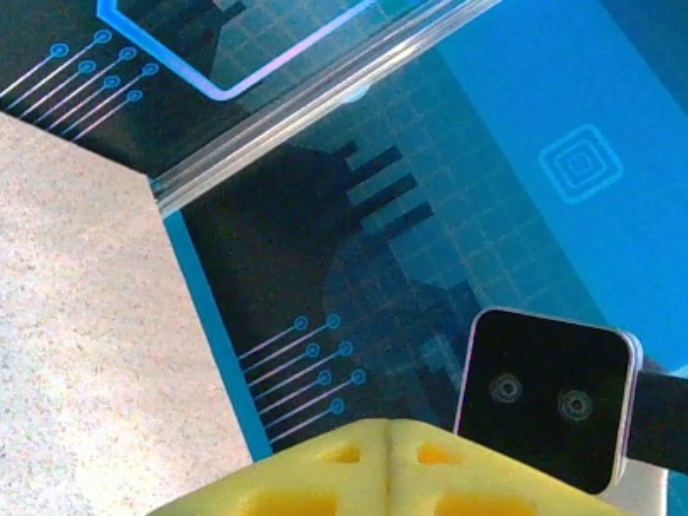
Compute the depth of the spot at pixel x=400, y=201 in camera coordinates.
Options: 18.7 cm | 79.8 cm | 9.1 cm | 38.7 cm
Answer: 79.8 cm
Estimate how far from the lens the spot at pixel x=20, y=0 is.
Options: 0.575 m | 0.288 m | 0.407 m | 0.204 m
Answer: 0.575 m
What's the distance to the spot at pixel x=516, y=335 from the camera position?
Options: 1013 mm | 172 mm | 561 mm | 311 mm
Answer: 172 mm
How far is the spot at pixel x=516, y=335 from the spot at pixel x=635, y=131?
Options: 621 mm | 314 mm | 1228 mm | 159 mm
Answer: 621 mm
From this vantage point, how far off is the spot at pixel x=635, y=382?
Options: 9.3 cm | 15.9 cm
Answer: 15.9 cm
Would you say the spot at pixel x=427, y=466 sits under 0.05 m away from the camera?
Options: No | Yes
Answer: No
